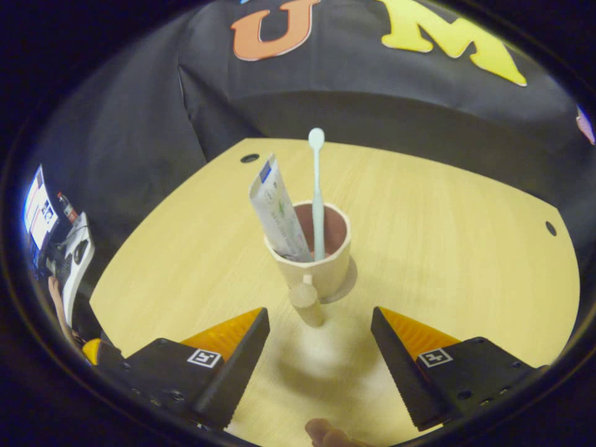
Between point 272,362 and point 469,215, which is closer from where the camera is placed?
point 272,362

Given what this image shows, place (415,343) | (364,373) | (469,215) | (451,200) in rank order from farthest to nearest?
(451,200) → (469,215) → (364,373) → (415,343)

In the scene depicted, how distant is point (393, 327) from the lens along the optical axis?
10.0 cm

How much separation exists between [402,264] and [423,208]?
0.134 metres

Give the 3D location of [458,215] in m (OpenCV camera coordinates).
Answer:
(0.283, -0.019, 0.268)

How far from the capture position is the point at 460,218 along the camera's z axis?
263mm

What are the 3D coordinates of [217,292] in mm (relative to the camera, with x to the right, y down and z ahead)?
(-116, 108, 250)

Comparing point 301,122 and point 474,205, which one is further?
point 301,122

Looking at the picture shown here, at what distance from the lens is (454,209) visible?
27.9cm

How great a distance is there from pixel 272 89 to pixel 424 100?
1.274ft

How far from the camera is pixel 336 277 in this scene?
7.02 inches

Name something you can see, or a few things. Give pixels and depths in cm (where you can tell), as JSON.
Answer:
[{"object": "tan cup", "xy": [326, 268], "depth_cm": 15.5}, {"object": "screen", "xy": [40, 212]}, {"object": "stubby handle", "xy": [306, 303]}, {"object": "white toothpaste tube", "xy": [279, 211]}, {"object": "wooden desktop", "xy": [453, 248], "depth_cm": 22.7}, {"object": "pale green toothbrush", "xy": [316, 187]}]

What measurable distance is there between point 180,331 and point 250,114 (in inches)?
25.21

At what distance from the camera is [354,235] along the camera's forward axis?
278mm

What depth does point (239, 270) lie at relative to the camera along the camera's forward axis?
0.877ft

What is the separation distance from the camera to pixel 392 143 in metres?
0.418

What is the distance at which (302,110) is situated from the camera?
450mm

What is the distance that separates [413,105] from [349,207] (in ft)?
1.046
